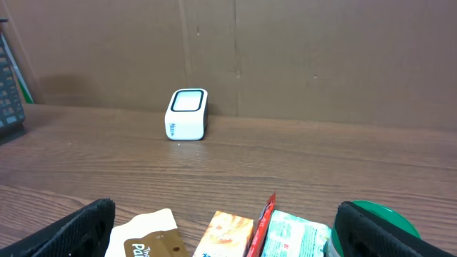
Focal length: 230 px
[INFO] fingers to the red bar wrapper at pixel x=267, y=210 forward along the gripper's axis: 15.7 cm
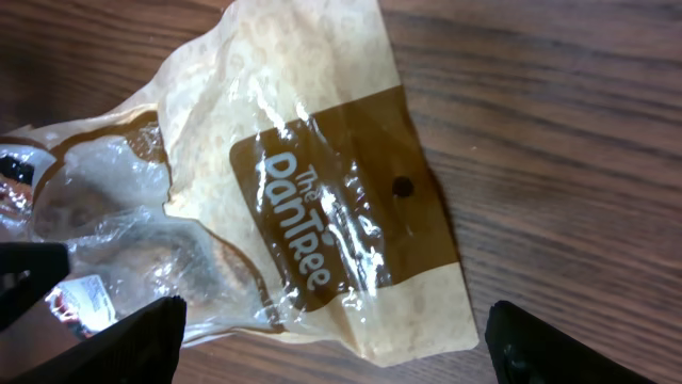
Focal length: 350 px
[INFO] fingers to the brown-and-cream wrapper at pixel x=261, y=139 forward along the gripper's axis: 5.0 cm
